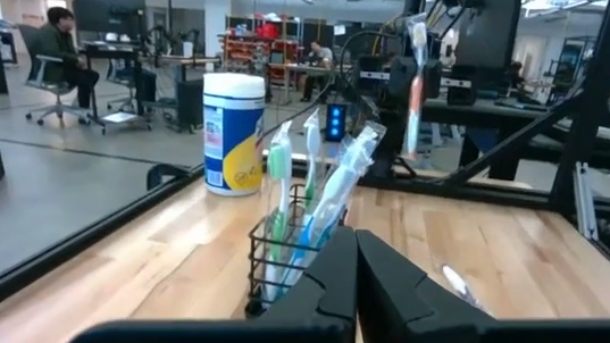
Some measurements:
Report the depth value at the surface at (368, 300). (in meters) around 0.084m
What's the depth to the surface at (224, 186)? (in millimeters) around 801mm
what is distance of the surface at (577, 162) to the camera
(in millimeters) around 774mm
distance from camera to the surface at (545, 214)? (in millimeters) around 822mm
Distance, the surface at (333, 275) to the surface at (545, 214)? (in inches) around 36.7in
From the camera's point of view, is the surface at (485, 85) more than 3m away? no
